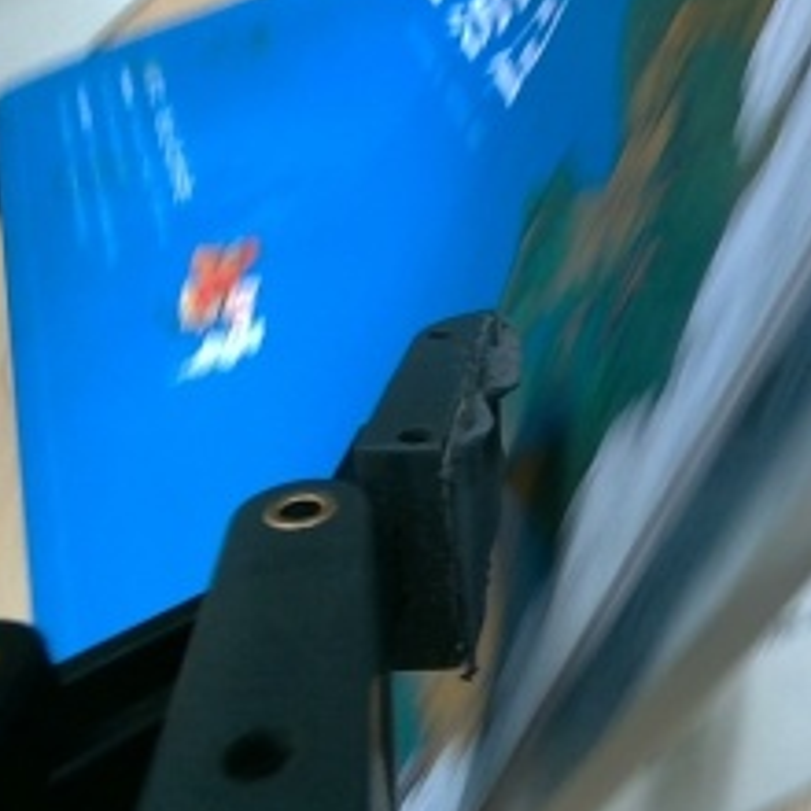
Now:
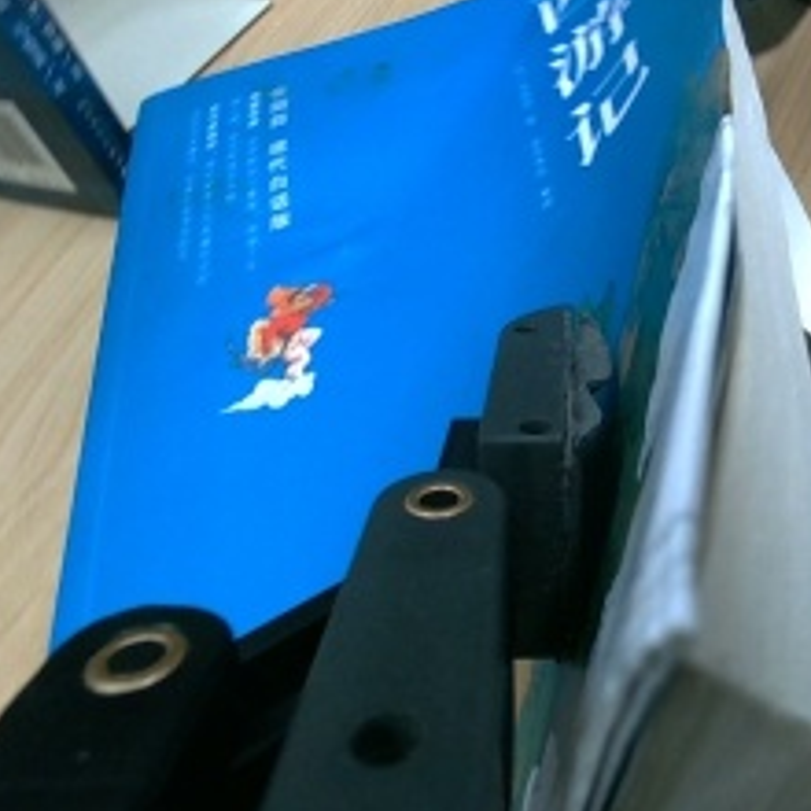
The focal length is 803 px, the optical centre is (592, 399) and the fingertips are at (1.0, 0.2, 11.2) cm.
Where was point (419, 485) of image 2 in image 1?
[280, 497]
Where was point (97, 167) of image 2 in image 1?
out of view
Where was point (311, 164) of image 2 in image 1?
[201, 132]
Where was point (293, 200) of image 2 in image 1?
[191, 169]
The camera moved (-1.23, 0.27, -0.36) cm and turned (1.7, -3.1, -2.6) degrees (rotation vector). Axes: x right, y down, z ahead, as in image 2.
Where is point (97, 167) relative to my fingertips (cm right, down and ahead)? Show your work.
Same point in image 1: out of view, so can't triangulate
Estimated depth ≈ 23.1 cm
Right of the camera ≈ -14.4 cm
Down from the camera ≈ -6.7 cm
From the fingertips = (right, down, depth) − fingertips = (-14.4, -6.7, 23.1) − (1.0, 0.2, 11.2) = (-15.4, -6.9, 11.9) cm
Would the fingertips close on that exact spot? no
